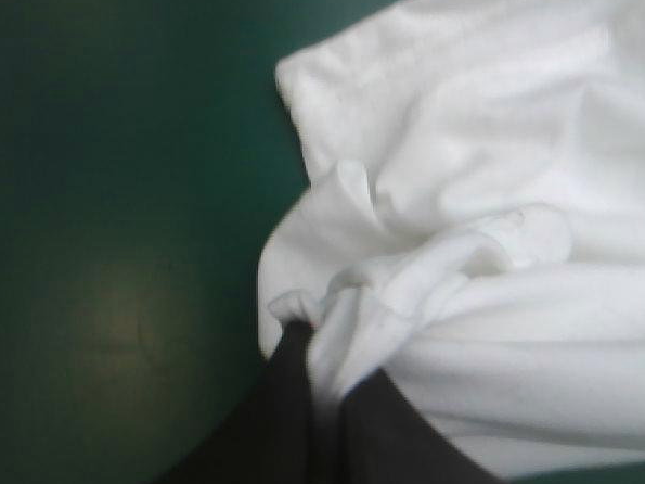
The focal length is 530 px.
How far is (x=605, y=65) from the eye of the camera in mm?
200

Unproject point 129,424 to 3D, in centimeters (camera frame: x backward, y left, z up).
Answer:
(-21.1, 7.4, -7.0)

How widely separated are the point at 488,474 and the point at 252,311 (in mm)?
149

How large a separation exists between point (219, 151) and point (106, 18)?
6.9cm

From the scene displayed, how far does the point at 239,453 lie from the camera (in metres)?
0.071

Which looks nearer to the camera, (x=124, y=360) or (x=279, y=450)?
(x=279, y=450)

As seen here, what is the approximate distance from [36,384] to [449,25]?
21.1 centimetres

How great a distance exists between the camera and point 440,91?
196mm

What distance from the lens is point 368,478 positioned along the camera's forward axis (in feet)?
0.212

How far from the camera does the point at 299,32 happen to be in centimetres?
20.7

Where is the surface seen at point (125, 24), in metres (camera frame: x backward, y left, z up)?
(-0.210, 0.078, 0.086)

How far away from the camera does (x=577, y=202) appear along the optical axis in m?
0.193

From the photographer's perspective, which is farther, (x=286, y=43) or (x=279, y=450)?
(x=286, y=43)

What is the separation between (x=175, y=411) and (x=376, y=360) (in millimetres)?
137

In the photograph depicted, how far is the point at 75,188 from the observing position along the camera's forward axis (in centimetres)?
21.2

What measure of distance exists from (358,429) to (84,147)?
178 mm

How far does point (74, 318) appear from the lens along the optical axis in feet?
0.695

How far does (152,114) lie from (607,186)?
0.173 m

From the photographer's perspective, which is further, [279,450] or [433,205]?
[433,205]

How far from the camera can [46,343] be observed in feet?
0.697

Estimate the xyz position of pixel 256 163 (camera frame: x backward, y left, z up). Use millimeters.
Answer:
(-209, 26, 31)
